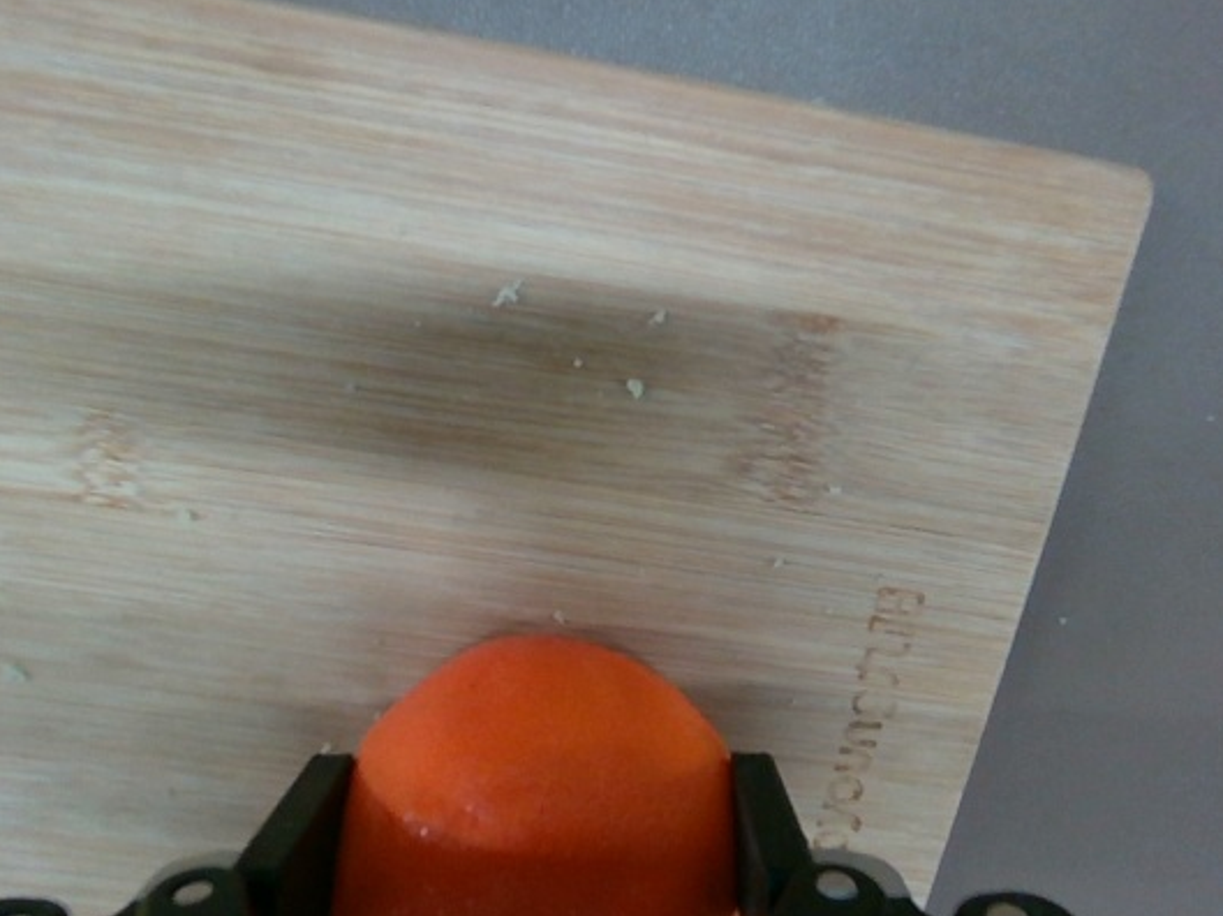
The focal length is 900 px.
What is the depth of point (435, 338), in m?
0.159
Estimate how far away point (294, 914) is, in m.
0.126
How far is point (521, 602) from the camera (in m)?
0.174
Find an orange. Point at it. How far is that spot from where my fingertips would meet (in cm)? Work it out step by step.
Where the fingertips would meet: at (540, 793), depth ≈ 16.4 cm
Orange: at (535, 850), depth ≈ 12.6 cm
Ahead = object depth - fingertip depth = 12.6 - 16.4 = -3.8 cm
Right of the fingertips ≈ 0.2 cm
Down from the fingertips ≈ -0.6 cm
Distance = sqrt(ahead^2 + right^2 + down^2) = sqrt((-3.8)^2 + 0.2^2 + (-0.6)^2) = 3.9 cm
